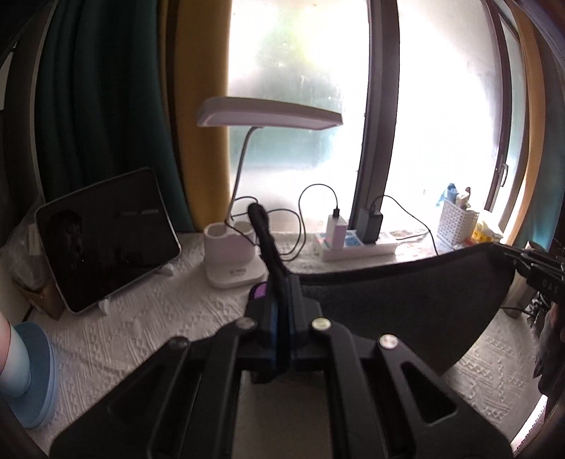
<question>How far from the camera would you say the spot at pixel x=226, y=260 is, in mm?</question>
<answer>365 mm from the camera.</answer>
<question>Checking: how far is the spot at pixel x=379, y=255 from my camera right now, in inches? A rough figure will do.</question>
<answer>About 17 in from the camera.</answer>
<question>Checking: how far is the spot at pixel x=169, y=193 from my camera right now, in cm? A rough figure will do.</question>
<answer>About 37 cm.</answer>
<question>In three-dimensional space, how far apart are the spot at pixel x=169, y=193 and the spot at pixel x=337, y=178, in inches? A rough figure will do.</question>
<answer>Around 17 in.</answer>
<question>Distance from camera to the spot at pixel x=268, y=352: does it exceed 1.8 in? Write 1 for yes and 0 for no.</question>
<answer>1</answer>
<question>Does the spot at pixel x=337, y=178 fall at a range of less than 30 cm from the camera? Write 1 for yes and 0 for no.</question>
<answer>0</answer>
